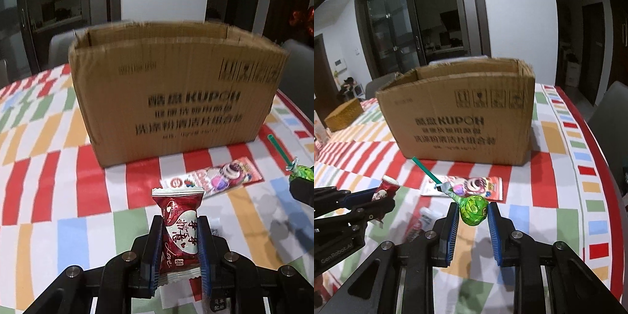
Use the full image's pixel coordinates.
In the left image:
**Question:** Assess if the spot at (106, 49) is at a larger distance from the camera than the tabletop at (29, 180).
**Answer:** no

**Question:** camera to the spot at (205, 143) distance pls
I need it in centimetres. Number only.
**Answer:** 24.4

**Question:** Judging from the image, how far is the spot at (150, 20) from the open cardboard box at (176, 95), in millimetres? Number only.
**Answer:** 1258

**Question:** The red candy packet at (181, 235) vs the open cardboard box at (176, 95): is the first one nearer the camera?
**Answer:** yes

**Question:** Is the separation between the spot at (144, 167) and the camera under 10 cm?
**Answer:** no

